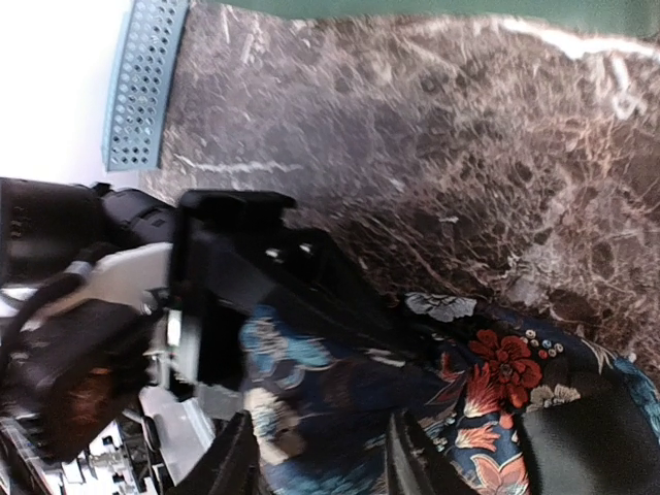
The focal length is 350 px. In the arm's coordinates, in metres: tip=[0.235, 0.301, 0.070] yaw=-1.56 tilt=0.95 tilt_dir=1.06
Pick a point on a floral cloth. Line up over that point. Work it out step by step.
Floral cloth: pixel (322, 397)
Spot straight below the gripper: (321, 427)
Gap right in the image: about 0.003 m
Gap up in the image: about 0.012 m
Image right, in the arm's axes = (cos(yaw), sin(yaw)) = (cos(-1.56), sin(-1.56)) = (0.011, -1.000)
Image up, in the arm's axes = (-sin(yaw), cos(yaw)) = (1.000, 0.011)
Move = gap right * image right + gap up * image up = 0.003 * (0.011, -1.000) + 0.012 * (1.000, 0.011) = (0.012, -0.003) m
New position = tip + move = (0.235, 0.301) + (0.012, -0.003) = (0.247, 0.298) m
Distance to move = sqrt(0.012^2 + (-0.003)^2) = 0.012 m
Already lined up (within 0.02 m)? 0.012 < 0.02, so yes
